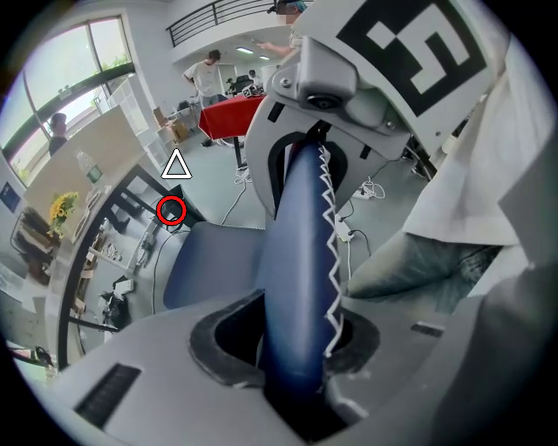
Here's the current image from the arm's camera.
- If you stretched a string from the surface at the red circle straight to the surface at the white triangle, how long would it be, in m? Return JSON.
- {"value_m": 1.836}
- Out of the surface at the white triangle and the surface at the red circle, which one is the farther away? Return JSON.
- {"value": "surface at the white triangle"}
